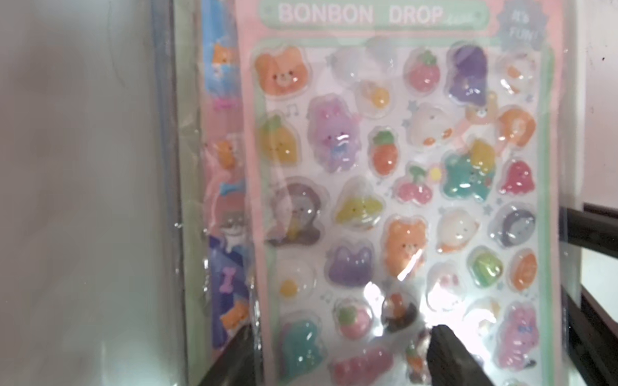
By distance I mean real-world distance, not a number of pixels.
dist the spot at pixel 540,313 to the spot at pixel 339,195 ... 81 mm
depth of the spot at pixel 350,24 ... 86 mm
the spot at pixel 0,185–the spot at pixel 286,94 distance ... 79 mm
